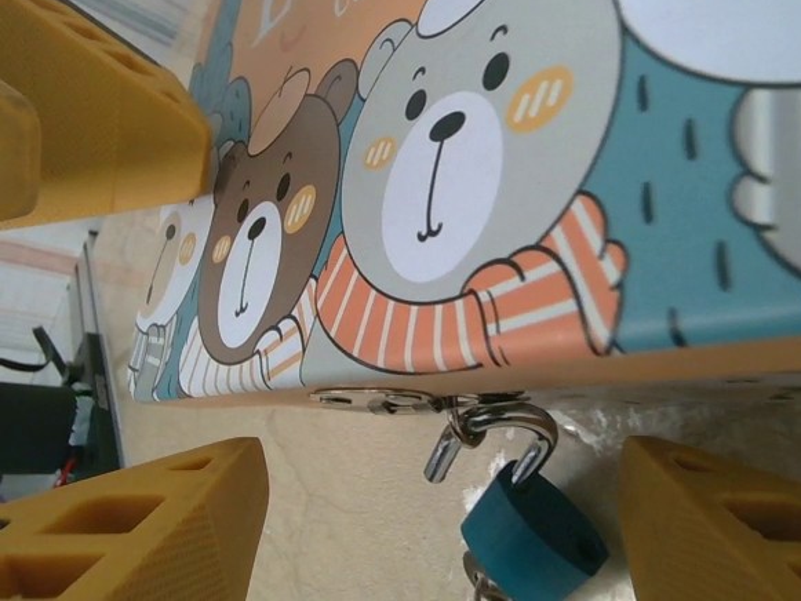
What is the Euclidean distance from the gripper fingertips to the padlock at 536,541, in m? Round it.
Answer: About 0.02 meters from the padlock at 536,541.
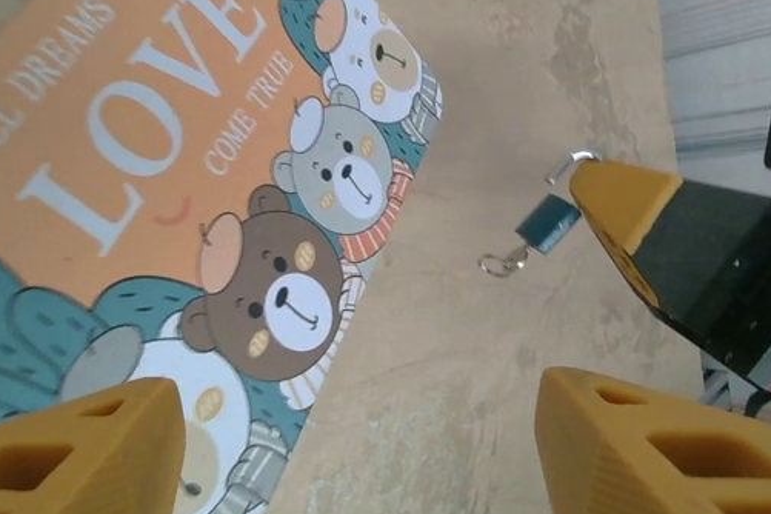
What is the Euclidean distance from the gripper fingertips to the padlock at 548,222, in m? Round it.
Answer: About 0.20 meters from the padlock at 548,222.
